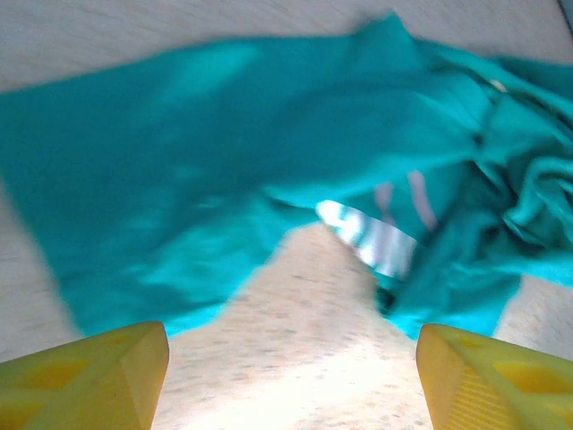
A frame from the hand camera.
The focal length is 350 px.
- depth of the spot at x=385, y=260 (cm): 22.7
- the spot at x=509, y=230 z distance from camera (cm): 24.5
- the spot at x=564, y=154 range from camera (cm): 23.6
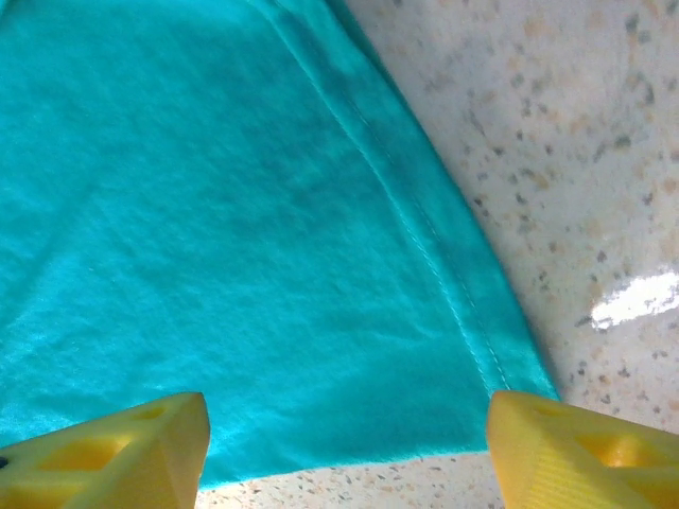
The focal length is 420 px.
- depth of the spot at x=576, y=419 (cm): 7.5
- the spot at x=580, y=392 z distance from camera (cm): 11.5
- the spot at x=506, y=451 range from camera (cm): 8.5
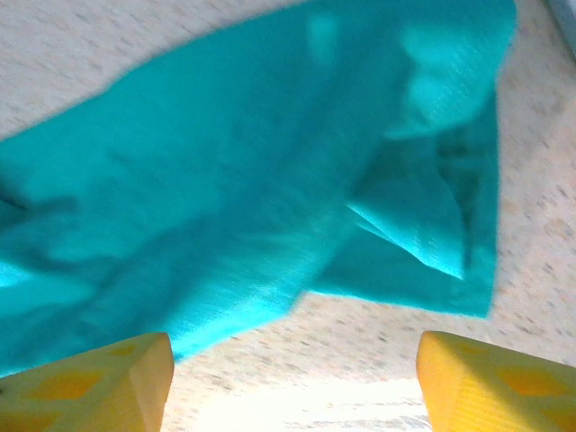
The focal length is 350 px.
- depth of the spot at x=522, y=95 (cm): 15.2
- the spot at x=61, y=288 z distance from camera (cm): 19.2
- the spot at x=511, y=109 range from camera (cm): 15.3
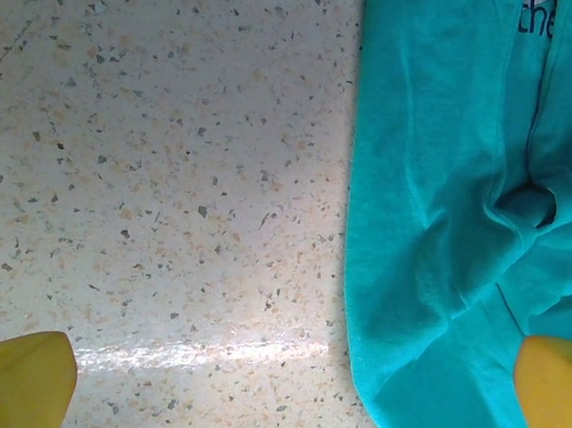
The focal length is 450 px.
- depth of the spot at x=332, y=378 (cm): 20.0
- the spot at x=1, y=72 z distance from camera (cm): 13.0
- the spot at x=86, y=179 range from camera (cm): 14.5
